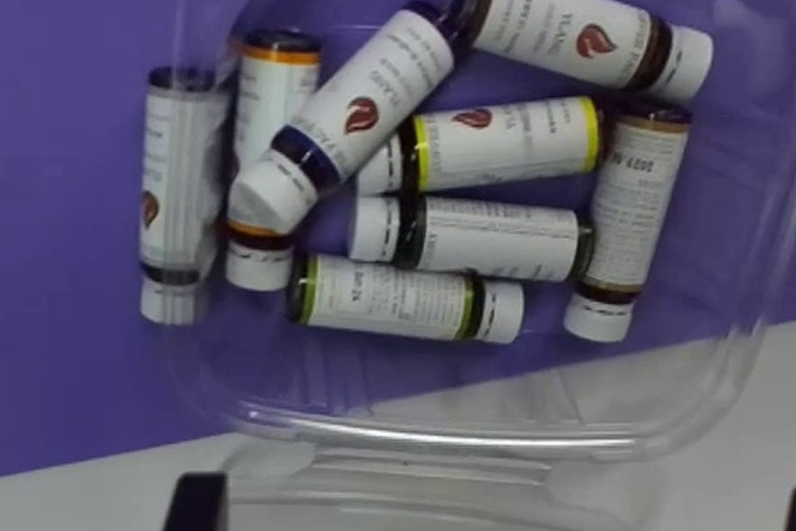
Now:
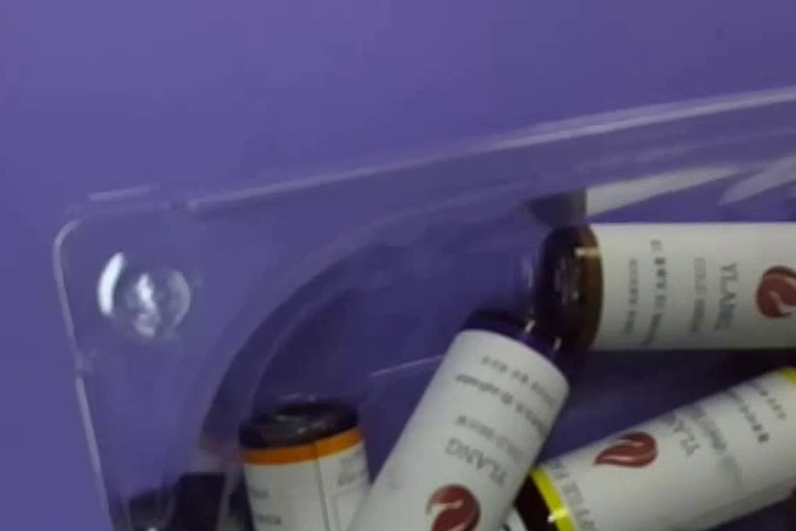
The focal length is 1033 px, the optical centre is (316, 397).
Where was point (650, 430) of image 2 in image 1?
[491, 109]
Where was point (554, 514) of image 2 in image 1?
[419, 145]
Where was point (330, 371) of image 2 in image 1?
[309, 13]
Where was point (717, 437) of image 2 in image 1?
[527, 123]
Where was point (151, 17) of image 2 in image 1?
out of view
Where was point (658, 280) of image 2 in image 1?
[523, 11]
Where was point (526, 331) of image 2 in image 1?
[439, 20]
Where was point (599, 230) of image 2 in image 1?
out of view
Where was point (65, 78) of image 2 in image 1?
out of view
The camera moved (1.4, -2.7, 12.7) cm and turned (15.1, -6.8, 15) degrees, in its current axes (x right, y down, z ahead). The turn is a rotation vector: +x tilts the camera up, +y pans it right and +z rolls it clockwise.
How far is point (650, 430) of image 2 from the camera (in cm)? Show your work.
Same point in image 1: (491, 109)
Lens distortion: small
Corrected for the turn = (491, 109) rotated by (-15.1, 6.8, -15) degrees = (564, 332)
Parallax in y = 332 - 430 = -98 px
Pixels from centre = 332 - 397 = -65 px
Depth = (focal length × move down - pixels from centre × move ahead) / parallax = (1033 × (-2.7) - (-65) × 12.7) / (-98) = (-2789.1 - (-825.5)) / (-98) = -1963.6 / (-98) = 20.0 cm
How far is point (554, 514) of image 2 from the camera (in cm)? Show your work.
Same point in image 1: (419, 145)
Lens distortion: small
Corrected for the turn = (419, 145) rotated by (-15.1, 6.8, -15) degrees = (506, 384)
Parallax in y = 384 - 514 = -130 px
Pixels from centre = 384 - 397 = -13 px
Depth = (focal length × move down - pixels from centre × move ahead) / parallax = (1033 × (-2.7) - (-13) × 12.7) / (-130) = (-2789.1 - (-165.1)) / (-130) = -2624 / (-130) = 20.2 cm
